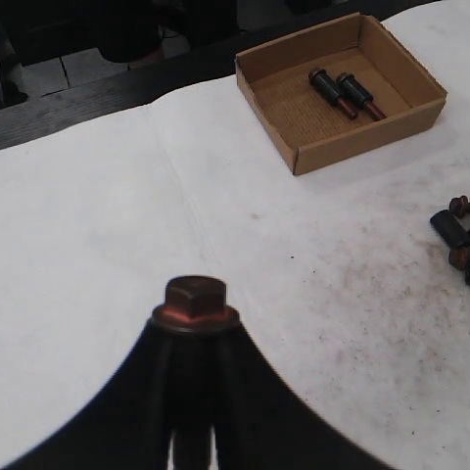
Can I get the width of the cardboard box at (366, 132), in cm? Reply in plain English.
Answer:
From the image, the width of the cardboard box at (366, 132) is estimated at 16.8 centimetres.
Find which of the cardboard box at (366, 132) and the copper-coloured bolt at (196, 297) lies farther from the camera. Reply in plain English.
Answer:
Of the cardboard box at (366, 132) and the copper-coloured bolt at (196, 297), the one with the larger depth is the cardboard box.
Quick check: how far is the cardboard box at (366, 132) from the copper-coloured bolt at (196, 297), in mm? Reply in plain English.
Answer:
The estimated distance from the copper-coloured bolt at (196, 297) to the cardboard box at (366, 132) is 395 millimetres.
